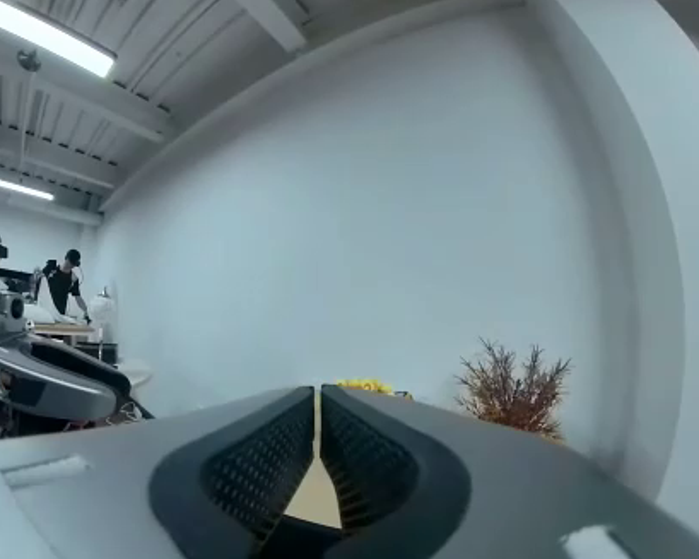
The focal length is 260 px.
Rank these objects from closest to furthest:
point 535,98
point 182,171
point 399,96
1. point 535,98
2. point 399,96
3. point 182,171

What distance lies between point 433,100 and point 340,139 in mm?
487

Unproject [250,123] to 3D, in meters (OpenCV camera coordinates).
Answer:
(-0.689, -1.106, 1.562)

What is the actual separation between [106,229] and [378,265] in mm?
4255

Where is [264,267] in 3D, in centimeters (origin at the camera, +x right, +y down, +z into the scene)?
(-45.9, -6.2, 133.7)

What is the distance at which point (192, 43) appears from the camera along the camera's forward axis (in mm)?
1334

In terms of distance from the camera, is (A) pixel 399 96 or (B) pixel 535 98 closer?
(B) pixel 535 98

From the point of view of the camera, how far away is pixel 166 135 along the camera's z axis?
2.036 metres

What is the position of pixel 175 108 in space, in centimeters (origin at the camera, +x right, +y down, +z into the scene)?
(-176.3, -175.3, 197.2)

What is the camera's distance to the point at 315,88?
52.58 inches

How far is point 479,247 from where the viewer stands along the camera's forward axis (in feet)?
2.908

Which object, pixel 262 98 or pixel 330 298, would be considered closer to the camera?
pixel 330 298

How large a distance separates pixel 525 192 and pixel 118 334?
368.0 centimetres

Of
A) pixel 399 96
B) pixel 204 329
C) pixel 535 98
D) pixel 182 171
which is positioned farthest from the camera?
pixel 182 171

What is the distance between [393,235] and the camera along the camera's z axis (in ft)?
3.406

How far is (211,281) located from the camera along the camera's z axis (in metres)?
1.537

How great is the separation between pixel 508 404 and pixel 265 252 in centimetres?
124.4

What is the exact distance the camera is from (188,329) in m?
1.606

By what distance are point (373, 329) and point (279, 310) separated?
1.645 ft

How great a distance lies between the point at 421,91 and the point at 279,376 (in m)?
1.551

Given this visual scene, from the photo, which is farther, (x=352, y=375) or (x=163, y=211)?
(x=163, y=211)

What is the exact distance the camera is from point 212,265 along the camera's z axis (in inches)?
61.06

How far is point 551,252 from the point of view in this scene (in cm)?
77.5
